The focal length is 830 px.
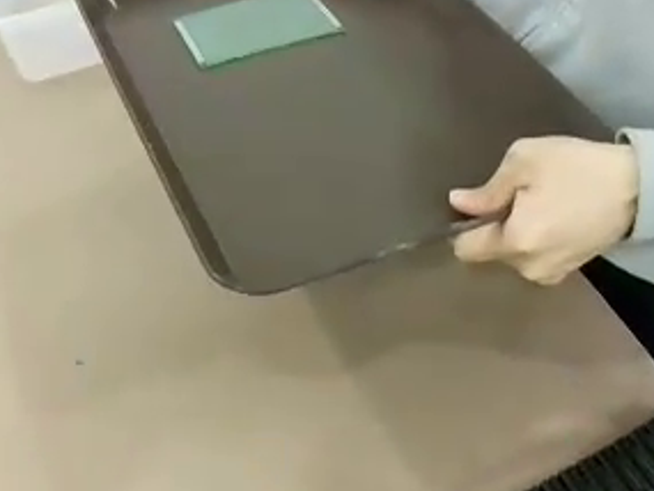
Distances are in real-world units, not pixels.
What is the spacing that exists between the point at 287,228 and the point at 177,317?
19.7 centimetres

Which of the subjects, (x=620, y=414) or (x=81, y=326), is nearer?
(x=620, y=414)

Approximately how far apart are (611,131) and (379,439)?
0.274 m

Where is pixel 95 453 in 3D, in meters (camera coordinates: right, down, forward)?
(-0.172, 0.152, 0.578)

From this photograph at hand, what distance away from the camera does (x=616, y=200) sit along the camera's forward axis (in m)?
0.458

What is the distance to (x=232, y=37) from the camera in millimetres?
637

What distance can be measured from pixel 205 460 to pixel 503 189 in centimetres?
28.4

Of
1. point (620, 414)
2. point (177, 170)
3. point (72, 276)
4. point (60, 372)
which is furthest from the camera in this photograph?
point (72, 276)

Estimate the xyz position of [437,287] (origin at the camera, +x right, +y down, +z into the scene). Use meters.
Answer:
(0.090, 0.034, 0.666)

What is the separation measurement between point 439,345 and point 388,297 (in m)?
0.060

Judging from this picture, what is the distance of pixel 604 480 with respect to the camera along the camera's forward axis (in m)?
0.527

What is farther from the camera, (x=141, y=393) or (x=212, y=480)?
(x=141, y=393)

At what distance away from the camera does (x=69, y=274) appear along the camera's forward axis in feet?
2.271

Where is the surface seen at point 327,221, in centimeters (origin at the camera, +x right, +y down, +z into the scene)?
(0.0, -1.5, 50.2)

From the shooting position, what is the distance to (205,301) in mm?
666

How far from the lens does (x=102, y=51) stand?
2.072 feet

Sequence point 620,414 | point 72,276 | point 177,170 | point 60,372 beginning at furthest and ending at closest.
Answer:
point 72,276
point 60,372
point 620,414
point 177,170

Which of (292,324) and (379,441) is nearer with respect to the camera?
(379,441)

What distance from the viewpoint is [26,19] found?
0.796 meters

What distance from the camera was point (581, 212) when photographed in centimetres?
45.4

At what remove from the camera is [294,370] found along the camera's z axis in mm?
619

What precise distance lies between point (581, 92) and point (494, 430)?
26.7 centimetres
